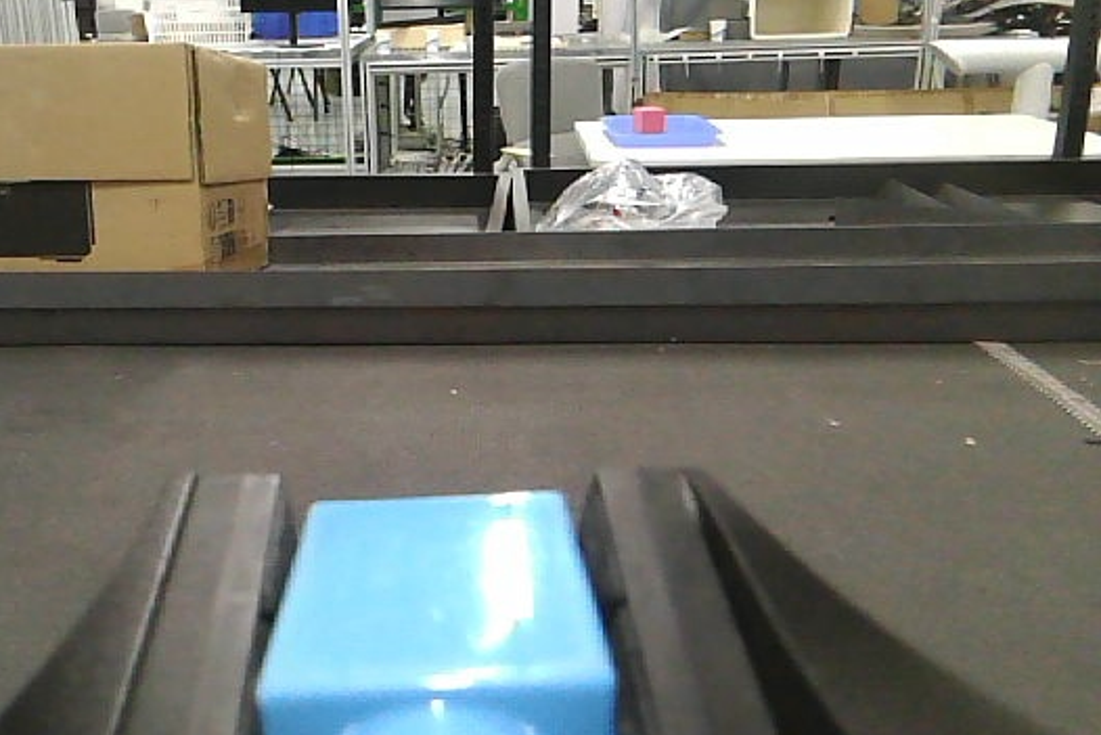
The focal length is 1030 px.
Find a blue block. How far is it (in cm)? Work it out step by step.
Location: (438, 633)
Edges: (268, 646), (610, 646)
Apparent size = 610 - 268 = 342 px
Physical size: about 2.7 cm
Distance from the camera = focal length * physical size / apparent size = 1030 * 2.7 / 342 = 8.1 cm
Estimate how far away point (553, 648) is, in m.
0.08
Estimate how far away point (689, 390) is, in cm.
86.7
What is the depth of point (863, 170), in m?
1.78
